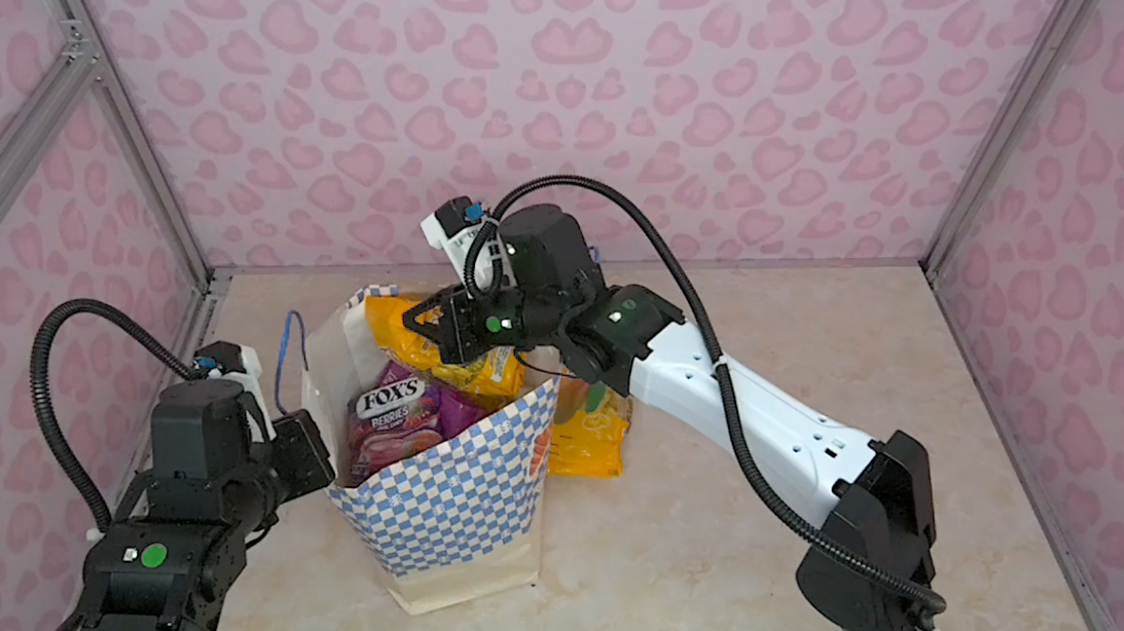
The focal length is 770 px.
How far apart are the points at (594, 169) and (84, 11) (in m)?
0.665
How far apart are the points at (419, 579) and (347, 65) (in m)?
0.649
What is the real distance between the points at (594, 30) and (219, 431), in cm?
69.9
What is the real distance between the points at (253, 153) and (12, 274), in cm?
35.8
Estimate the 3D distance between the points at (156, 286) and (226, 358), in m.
0.604
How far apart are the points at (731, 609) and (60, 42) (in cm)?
103.0
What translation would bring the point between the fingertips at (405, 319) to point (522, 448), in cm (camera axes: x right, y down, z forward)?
12.0, 12.9, -2.1
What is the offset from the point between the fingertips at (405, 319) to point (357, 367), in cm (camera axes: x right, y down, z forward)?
-8.4, 5.6, 15.4
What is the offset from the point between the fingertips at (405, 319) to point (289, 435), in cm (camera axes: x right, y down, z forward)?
-7.3, 9.9, -14.7
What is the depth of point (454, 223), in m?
0.707
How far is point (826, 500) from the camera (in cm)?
52.1
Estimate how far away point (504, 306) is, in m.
0.696
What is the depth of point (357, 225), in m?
1.195
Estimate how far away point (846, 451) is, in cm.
53.4
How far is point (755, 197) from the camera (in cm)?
117.5
